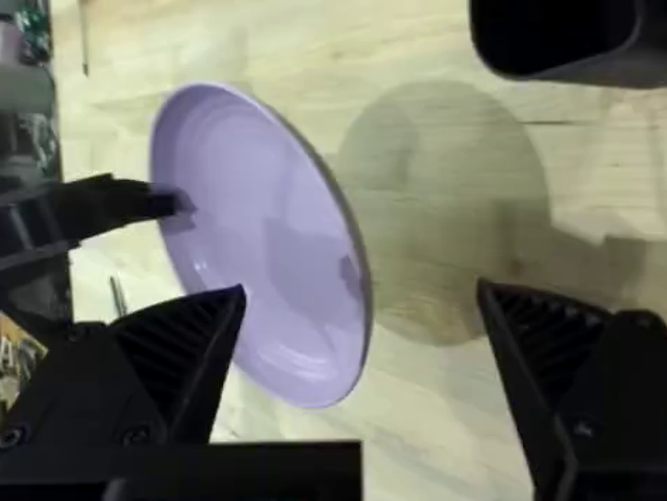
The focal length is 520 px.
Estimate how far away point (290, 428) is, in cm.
48.8
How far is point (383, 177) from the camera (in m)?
0.374
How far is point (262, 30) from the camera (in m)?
0.451
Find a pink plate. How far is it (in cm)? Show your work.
Location: (260, 235)
Opposite edges: (167, 102), (358, 378)
Apparent size = sqrt((358 - 167)^2 + (378 - 102)^2) = 336 px
Physical size ≈ 17.0 cm
Distance from the camera = focal length * physical size / apparent size = 520 * 17.0 / 336 = 26.3 cm
